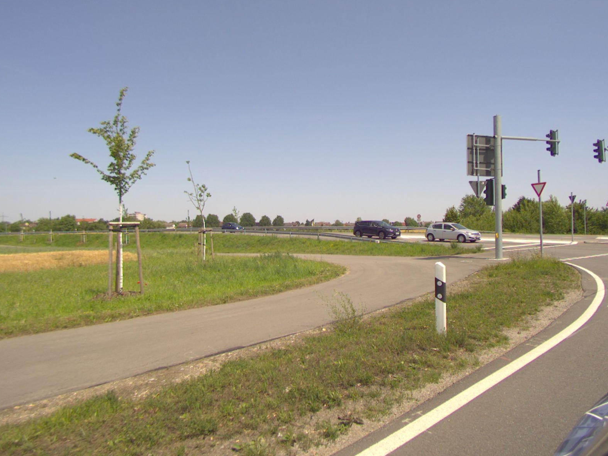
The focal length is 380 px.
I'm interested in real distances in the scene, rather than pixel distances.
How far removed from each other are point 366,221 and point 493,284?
87.7 ft

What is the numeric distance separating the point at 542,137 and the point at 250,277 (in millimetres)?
16185

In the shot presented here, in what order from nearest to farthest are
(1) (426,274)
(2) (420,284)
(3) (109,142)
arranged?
1. (3) (109,142)
2. (2) (420,284)
3. (1) (426,274)

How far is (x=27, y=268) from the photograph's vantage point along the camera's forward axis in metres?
17.5

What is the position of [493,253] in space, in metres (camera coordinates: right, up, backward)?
(9.09, -1.19, -18.67)

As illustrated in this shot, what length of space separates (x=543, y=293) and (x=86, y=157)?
10646 millimetres

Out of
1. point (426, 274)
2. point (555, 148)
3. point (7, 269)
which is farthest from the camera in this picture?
point (555, 148)

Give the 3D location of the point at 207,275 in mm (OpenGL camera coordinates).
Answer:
(-3566, -1685, -13928)

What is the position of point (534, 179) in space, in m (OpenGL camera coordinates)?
(8.48, 1.70, -14.37)

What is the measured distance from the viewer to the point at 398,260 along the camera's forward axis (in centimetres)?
1770

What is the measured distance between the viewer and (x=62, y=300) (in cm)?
893

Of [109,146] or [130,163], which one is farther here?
[130,163]

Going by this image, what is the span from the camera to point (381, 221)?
35629mm

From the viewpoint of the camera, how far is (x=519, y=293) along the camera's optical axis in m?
8.39

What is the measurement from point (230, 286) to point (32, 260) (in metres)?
13.8

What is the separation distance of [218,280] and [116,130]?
534 cm

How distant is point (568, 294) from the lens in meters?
8.15

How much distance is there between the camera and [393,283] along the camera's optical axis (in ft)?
35.8

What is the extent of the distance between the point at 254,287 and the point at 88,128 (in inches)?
218

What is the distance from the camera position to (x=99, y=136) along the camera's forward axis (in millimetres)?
8924

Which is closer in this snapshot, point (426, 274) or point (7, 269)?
point (426, 274)

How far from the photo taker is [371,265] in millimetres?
15817

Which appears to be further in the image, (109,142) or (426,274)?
(426,274)
